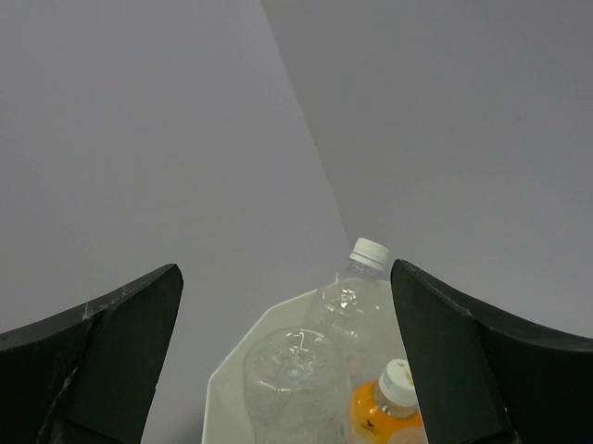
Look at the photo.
Question: I'm about to grab the white cap @ (369, 253). How wide is it in centimetres?
Answer: Looks like 2.1 cm.

Question: how big is the white cap @ (369, 253) lengthwise
I need it in centimetres.
Answer: Roughly 3.1 cm.

Question: Report the depth value at the white cap @ (369, 253). I need it in centimetres.
Answer: Roughly 32.2 cm.

Question: Tell me the distance from the viewpoint to the orange bottle @ (384, 406). I need it in centimetres.
Answer: It's 27.3 cm away.

